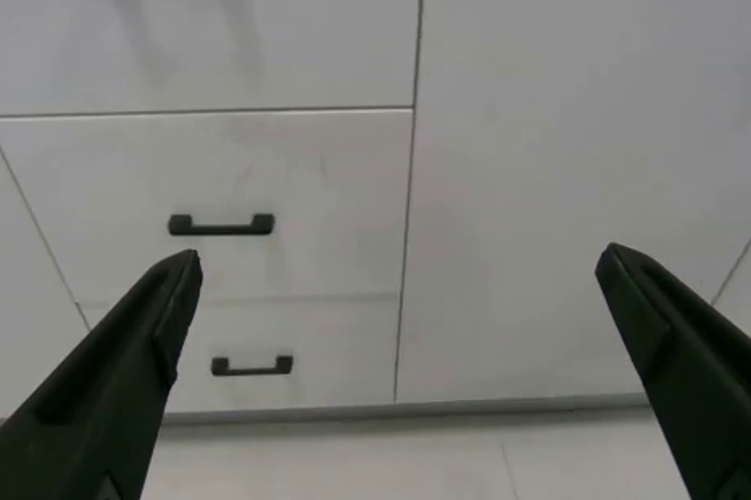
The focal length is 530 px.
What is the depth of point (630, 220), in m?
0.552
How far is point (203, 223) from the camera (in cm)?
53.1
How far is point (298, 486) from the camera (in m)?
0.755
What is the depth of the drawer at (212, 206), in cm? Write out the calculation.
Actual size ≈ 36.3 cm
Edge pixels: (34, 212), (404, 201)
Apparent size = √((404 − 34)² + (212 − 201)²) = 370 px
Distance from the camera = focal length × actual size ÷ apparent size = 530 × 36.3 ÷ 370 = 52.0 cm
